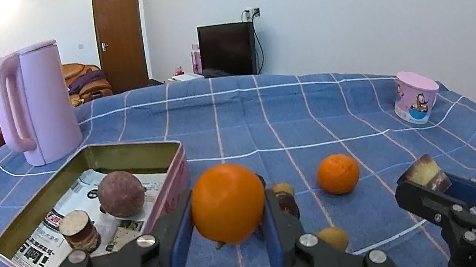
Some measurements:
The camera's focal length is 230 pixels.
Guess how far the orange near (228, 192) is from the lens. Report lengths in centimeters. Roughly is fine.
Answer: 10 cm or so.
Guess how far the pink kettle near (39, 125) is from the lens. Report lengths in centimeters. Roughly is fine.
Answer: 31 cm or so.
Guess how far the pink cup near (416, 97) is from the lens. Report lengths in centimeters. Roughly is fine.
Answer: 34 cm or so.
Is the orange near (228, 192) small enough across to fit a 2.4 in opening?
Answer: yes
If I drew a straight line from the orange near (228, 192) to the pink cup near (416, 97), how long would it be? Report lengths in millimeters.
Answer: About 450 mm, straight-line.
